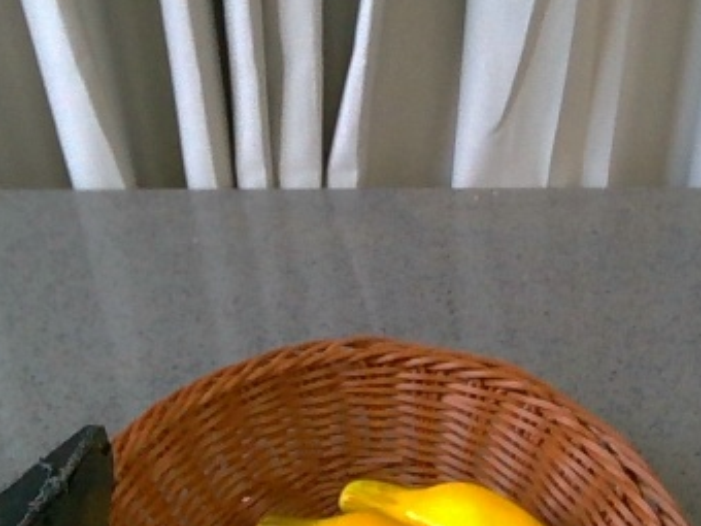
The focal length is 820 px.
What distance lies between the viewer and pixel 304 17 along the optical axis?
23.26 inches

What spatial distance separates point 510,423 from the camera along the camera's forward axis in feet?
1.189

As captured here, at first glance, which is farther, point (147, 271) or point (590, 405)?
point (147, 271)

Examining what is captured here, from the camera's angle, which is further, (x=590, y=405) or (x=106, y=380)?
(x=106, y=380)

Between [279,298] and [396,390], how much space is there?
7.02 inches

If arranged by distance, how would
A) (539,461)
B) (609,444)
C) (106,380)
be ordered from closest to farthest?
(609,444), (539,461), (106,380)

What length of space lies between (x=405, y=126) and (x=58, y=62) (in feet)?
0.878

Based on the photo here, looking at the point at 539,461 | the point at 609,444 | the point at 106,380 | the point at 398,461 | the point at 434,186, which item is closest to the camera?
the point at 609,444

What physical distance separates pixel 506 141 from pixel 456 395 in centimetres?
30.0

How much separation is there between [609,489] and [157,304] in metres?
0.328

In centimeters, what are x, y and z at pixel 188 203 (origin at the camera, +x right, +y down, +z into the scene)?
(-12.8, -4.7, 66.0)

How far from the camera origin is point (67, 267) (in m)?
0.586

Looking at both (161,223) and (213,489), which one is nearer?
(213,489)

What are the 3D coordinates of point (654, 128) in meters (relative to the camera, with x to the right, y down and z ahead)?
(0.240, -0.106, 0.637)

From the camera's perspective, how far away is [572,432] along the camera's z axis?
1.106 ft

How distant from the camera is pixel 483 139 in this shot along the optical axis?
621mm

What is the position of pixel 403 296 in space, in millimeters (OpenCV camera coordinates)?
(35, 22, 539)

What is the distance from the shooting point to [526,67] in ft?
1.903

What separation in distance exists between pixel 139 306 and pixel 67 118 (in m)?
0.202

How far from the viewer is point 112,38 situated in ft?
2.115

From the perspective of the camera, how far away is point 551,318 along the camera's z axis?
1.671 ft

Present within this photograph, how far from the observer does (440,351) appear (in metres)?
0.381

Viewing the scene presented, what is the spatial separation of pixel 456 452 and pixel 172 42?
0.390 metres
